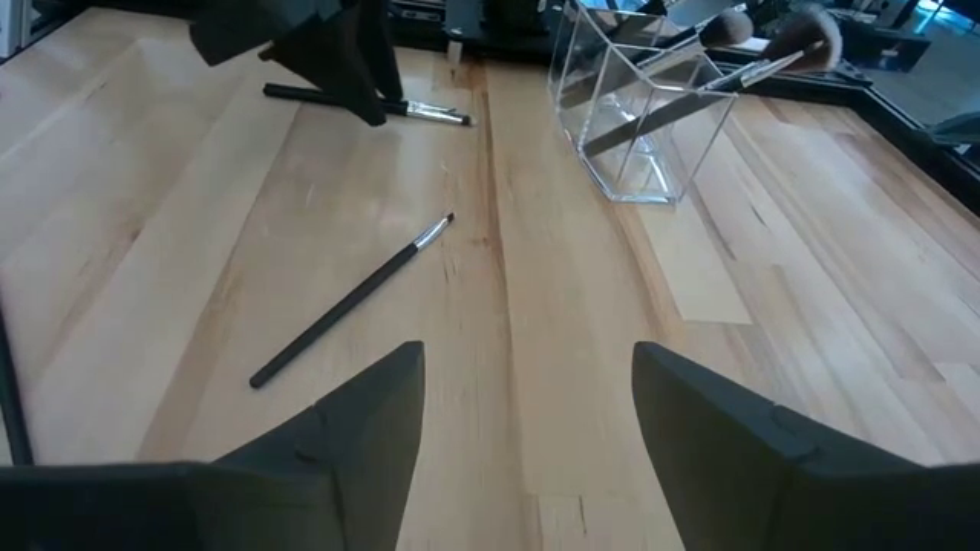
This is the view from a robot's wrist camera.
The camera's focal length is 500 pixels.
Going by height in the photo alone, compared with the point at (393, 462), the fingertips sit higher.
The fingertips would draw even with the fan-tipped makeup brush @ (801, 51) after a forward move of 18.2 cm.
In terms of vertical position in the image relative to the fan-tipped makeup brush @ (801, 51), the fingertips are further down.
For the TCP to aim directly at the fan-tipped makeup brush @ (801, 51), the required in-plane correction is 15.1 cm to the right and 7.6 cm up.
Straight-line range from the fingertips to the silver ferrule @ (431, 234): 17.3 cm.
